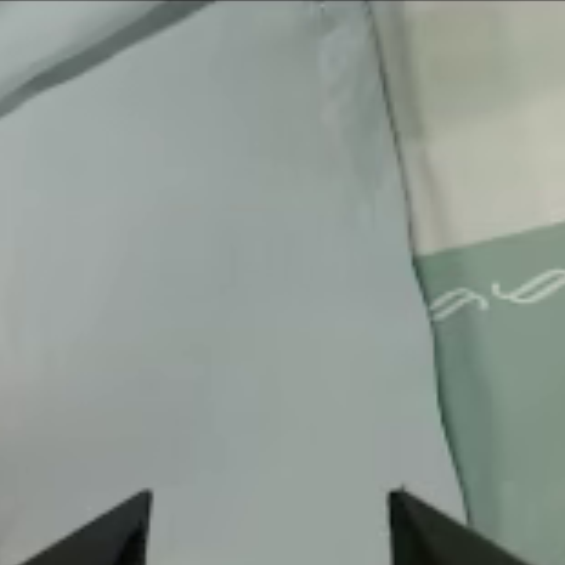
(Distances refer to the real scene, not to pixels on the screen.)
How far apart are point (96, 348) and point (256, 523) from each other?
0.396ft

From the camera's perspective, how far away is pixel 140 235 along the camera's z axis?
38.9 centimetres

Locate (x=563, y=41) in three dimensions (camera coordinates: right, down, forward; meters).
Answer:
(0.087, -0.074, 0.269)

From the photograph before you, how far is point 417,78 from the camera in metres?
0.298

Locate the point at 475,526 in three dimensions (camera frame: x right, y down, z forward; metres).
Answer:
(0.073, 0.092, 0.311)

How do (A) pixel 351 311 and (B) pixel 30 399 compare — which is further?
(B) pixel 30 399

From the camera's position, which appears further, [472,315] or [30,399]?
[30,399]

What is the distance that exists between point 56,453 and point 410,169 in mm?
258

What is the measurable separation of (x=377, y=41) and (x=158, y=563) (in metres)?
0.270

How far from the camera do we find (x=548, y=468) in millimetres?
291

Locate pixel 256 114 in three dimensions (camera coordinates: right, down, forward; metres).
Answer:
(-0.010, -0.067, 0.340)

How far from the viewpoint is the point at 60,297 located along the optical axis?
427 mm

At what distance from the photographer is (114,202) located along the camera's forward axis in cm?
39.4

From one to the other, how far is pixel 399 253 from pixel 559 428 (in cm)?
8.4

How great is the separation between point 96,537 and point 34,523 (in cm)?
33.7

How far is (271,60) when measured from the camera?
0.331 meters

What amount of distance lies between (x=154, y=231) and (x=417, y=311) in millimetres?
134

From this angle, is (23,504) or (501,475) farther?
(23,504)

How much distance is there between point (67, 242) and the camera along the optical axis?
1.370 feet

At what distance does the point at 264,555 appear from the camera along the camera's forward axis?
0.374 meters

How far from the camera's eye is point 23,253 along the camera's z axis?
1.436 feet
